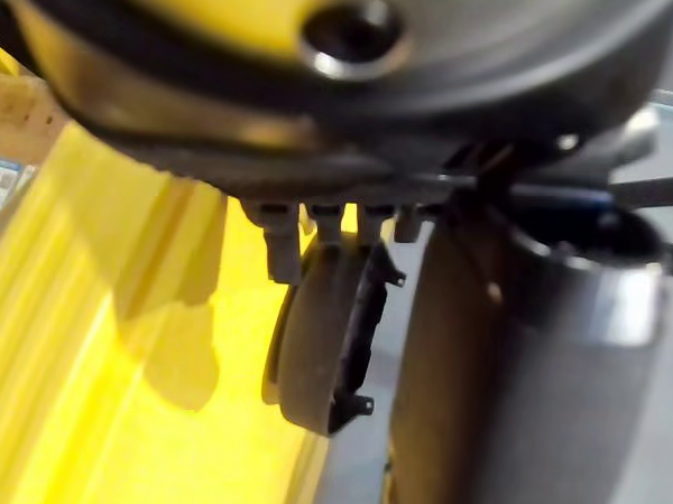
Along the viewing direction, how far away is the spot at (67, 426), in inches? 3.2 in.
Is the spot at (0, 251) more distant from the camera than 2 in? Yes.
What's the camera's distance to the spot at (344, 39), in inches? 1.7 in.
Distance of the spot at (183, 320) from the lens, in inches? 4.3 in.
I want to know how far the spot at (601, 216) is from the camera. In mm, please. 60 mm.
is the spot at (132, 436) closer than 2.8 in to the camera No.
